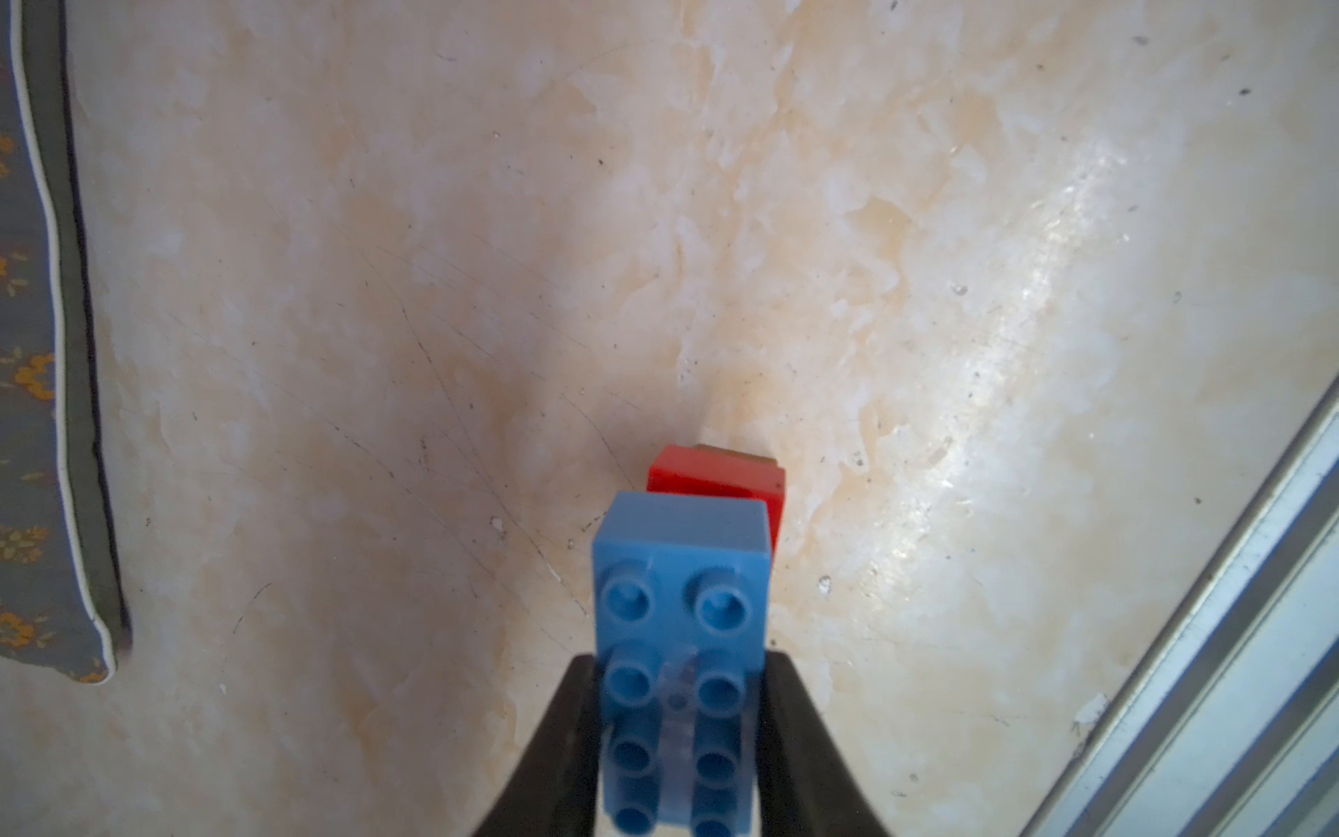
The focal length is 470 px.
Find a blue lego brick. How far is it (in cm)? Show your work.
Location: (681, 553)
Edges: (601, 661), (760, 671)
Size in the image = sqrt((760 - 601)^2 + (671 - 661)^2) = 159 px
Physical size: about 2.8 cm
Distance from the camera = focal length * physical size / size in the image = 470 * 2.8 / 159 = 8.3 cm
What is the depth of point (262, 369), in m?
0.22
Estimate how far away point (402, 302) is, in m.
0.20
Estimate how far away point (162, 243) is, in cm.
22.2
